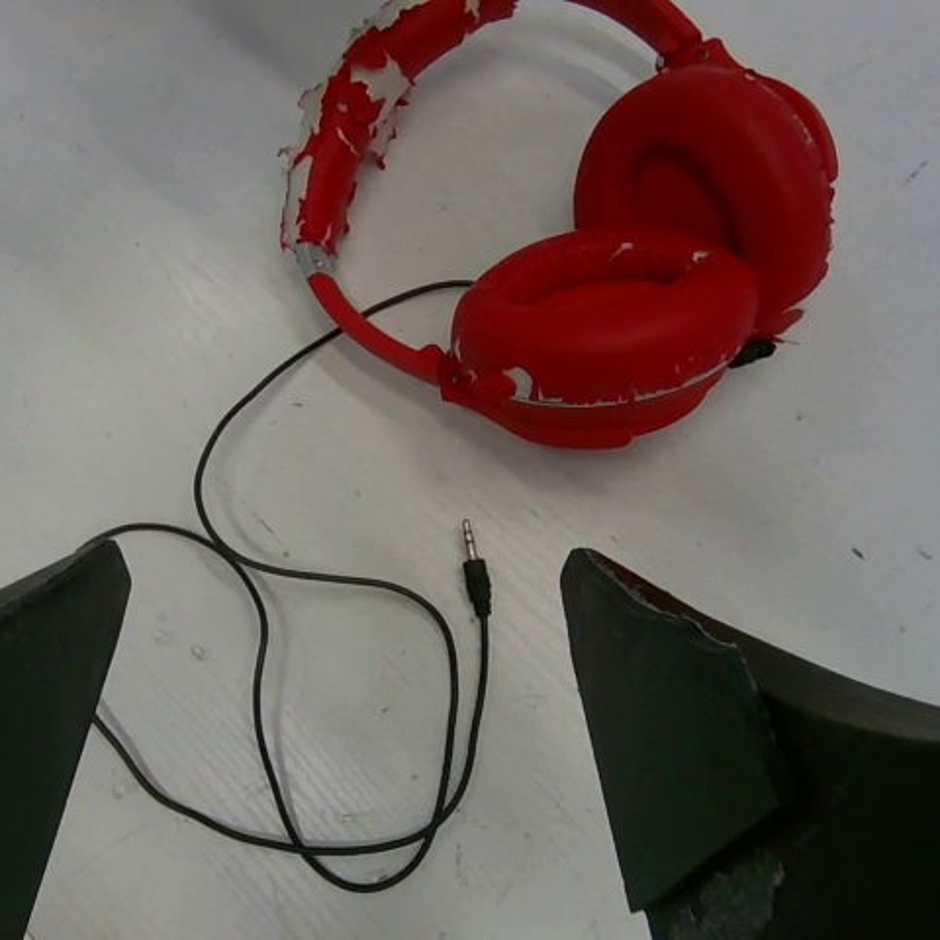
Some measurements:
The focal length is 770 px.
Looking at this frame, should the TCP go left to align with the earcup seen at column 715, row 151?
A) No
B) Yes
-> A) No
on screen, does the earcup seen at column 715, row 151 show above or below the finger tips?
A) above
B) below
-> A) above
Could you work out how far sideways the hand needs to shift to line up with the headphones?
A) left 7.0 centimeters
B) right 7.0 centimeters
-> B) right 7.0 centimeters
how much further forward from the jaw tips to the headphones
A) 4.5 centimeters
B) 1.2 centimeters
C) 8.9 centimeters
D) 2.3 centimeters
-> C) 8.9 centimeters
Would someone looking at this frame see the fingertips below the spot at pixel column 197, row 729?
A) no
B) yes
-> A) no
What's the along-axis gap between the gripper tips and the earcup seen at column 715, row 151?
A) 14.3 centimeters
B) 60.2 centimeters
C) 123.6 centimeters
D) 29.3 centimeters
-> A) 14.3 centimeters
